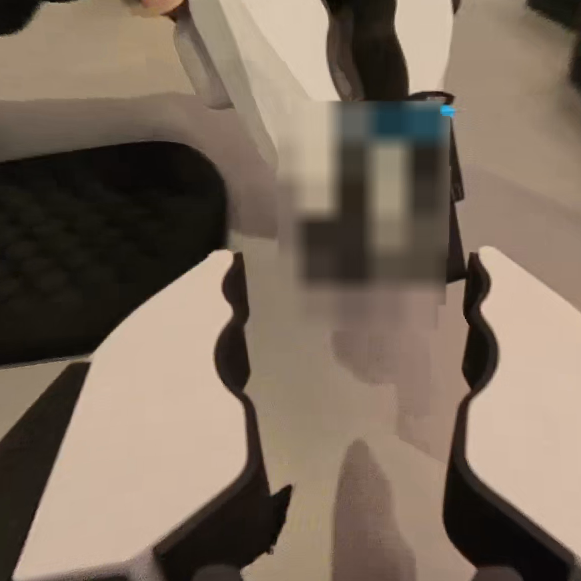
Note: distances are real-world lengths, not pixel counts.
The segment joining point (219, 573) and point (157, 498) has a length of 14 mm.
Measured from the camera, point (552, 11) is 327 mm away.
Point (459, 71) has a depth from the camera of 321 mm.
Given point (157, 498) and point (189, 157), the farther one from the lens is point (189, 157).
The distance between the camera and point (219, 573) comes out to 61 mm.
The camera depth at point (555, 100) is 289 mm.
The depth of point (31, 329) is 253 mm.
Point (459, 71) and point (189, 157) sit about 173 mm from each other.
